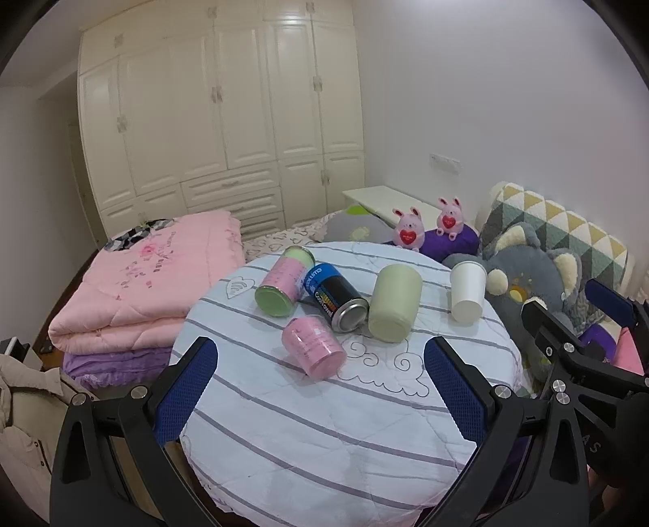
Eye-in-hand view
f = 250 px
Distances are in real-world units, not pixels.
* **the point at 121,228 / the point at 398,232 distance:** 6.8 feet.
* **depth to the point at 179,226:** 4.1 feet.
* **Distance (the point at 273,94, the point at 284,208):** 3.2 feet.
